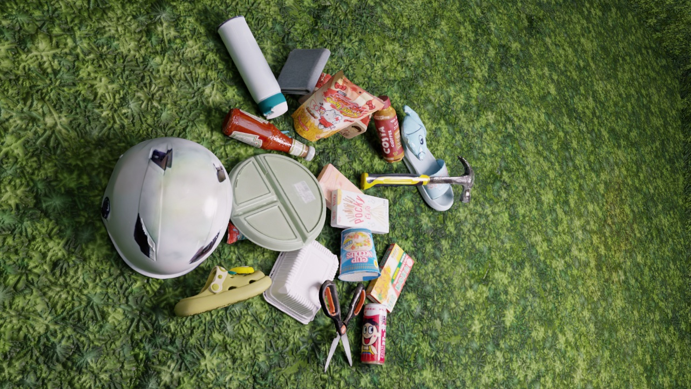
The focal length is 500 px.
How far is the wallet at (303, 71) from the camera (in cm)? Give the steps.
Opposite edges: (281, 92), (329, 51)
Real size ~ 14.7 cm
Size in pixels = sqrt((329 - 281)**2 + (92 - 51)**2) = 63 px
Depth = focal length * real size / size in pixels = 500 * 14.7 / 63 = 116.7 cm
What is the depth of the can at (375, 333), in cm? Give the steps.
Opposite edges: (374, 303), (372, 364)
Real size ~ 14.0 cm
Size in pixels = sqrt((374 - 372)**2 + (364 - 303)**2) = 61 px
Depth = focal length * real size / size in pixels = 500 * 14.0 / 61 = 114.8 cm
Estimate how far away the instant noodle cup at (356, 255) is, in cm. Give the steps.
Opposite edges: (359, 228), (359, 281)
Real size ~ 12.2 cm
Size in pixels = 281 - 228 = 53 px
Depth = focal length * real size / size in pixels = 500 * 12.2 / 53 = 115.1 cm
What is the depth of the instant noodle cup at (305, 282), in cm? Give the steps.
Opposite edges: (318, 242), (283, 312)
Real size ~ 16.7 cm
Size in pixels = sqrt((318 - 283)**2 + (312 - 242)**2) = 78 px
Depth = focal length * real size / size in pixels = 500 * 16.7 / 78 = 107.1 cm
